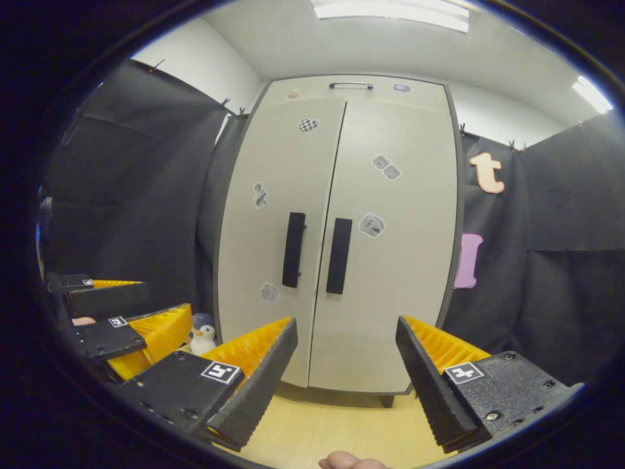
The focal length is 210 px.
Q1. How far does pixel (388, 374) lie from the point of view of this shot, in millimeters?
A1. approx. 331 millimeters

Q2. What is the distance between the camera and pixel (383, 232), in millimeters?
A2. approx. 346 millimeters

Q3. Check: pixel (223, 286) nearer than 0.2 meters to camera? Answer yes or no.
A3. no

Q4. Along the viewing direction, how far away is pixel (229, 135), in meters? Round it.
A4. approx. 1.03 meters

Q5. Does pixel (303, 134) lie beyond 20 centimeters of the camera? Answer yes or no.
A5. yes

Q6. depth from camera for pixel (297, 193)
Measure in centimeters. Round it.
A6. approx. 39 centimeters

